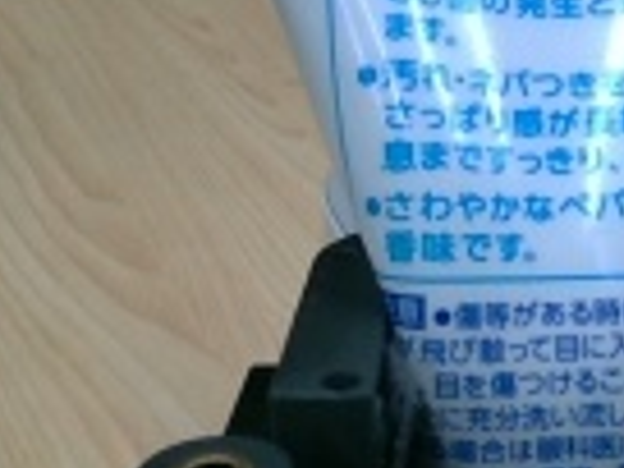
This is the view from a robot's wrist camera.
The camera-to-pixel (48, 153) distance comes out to 49 centimetres.
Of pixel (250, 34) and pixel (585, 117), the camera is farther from pixel (250, 34).
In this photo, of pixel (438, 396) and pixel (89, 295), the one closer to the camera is pixel (438, 396).
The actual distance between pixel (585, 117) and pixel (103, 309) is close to 35 centimetres.
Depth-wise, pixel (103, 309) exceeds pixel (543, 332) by 33 centimetres.
